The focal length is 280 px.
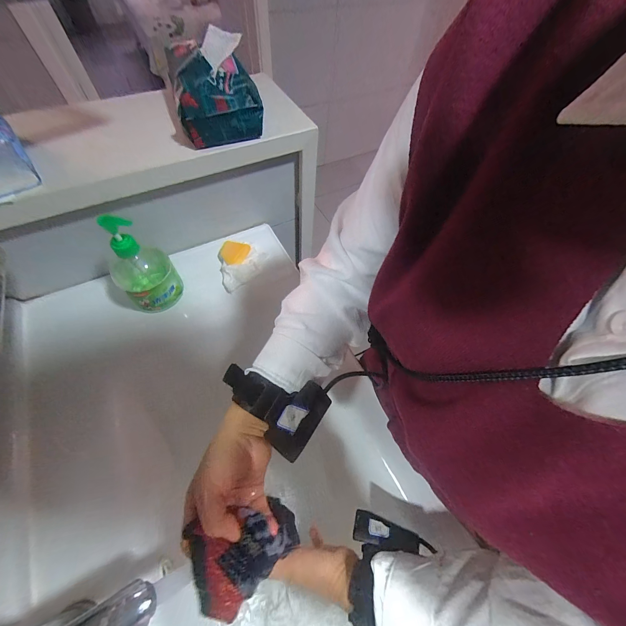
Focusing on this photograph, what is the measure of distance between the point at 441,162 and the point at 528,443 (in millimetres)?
165

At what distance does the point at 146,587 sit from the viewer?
0.219 metres

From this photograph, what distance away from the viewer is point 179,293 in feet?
1.530

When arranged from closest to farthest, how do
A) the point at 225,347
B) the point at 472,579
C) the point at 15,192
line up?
1. the point at 472,579
2. the point at 15,192
3. the point at 225,347

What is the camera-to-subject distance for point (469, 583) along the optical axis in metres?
0.231

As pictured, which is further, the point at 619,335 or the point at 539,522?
the point at 539,522

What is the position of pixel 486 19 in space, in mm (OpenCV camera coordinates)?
(86, -144, 137)

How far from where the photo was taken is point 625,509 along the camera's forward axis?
12.6 cm

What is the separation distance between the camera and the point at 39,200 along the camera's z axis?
355mm

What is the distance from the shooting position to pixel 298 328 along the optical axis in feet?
0.955

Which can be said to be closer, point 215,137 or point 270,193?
point 215,137

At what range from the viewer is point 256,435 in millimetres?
269

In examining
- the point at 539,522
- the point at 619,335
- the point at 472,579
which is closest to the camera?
the point at 619,335

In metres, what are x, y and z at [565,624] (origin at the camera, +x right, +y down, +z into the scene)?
(0.163, 0.201, 0.179)

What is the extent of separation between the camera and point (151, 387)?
1.491 feet

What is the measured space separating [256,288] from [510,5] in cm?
43.4

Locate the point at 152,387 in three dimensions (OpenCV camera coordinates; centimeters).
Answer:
(-26.3, 12.3, 45.5)

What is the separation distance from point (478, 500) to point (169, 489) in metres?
0.398

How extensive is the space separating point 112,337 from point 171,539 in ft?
1.022

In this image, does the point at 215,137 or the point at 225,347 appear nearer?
the point at 215,137

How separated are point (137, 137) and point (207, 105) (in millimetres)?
125

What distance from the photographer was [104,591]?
29.7 centimetres

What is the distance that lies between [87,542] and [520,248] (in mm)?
511
